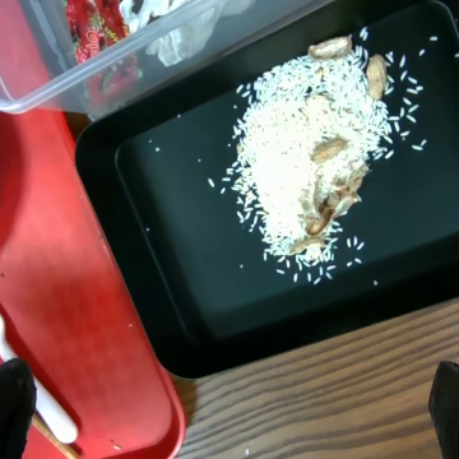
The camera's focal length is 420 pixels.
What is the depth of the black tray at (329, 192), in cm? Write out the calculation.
Physical size ≈ 19.2 cm
Edges: (272, 33), (375, 321)
Size in the image = √((375 − 272)² + (321 − 33)²) = 306 px
Depth = focal length × physical size ÷ size in the image = 420 × 19.2 ÷ 306 = 26.4 cm
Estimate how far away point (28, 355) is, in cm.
34.9
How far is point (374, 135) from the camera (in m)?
0.272
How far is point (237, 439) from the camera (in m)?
0.325
